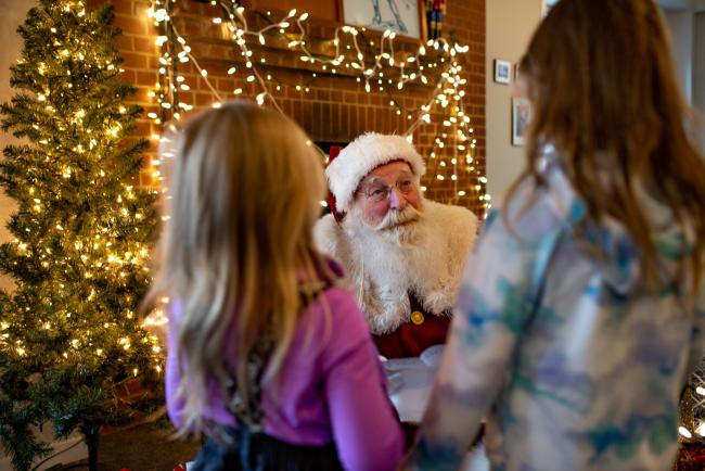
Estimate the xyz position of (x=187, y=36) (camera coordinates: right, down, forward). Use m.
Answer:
(-0.82, -0.99, 3.02)

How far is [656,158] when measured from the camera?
83 centimetres

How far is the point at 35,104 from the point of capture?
2.12 metres

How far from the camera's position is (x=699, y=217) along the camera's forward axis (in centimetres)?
84

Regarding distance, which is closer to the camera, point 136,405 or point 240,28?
point 136,405

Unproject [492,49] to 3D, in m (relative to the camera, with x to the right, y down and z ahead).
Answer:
(1.17, -1.55, 5.06)

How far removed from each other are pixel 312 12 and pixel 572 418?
3236 millimetres

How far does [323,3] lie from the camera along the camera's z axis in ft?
12.1

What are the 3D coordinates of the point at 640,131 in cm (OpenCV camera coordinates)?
(39, -14, 81)

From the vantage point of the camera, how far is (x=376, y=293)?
2.16 metres

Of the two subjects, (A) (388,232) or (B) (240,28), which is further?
(B) (240,28)

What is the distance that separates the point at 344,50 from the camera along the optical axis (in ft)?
12.5

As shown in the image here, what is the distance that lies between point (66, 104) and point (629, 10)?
1.93m

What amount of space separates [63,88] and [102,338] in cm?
90

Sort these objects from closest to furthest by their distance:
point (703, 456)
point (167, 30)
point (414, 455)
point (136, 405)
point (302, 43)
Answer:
point (414, 455), point (703, 456), point (136, 405), point (167, 30), point (302, 43)

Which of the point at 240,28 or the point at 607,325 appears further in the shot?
the point at 240,28

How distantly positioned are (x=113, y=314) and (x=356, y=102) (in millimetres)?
2257

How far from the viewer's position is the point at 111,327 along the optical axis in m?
2.26

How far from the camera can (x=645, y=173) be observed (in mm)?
820

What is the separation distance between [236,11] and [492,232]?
2697mm

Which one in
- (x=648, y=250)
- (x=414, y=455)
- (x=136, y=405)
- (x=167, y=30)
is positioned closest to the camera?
(x=648, y=250)

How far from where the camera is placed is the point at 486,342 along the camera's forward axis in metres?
0.86

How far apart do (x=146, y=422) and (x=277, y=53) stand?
2.10 metres
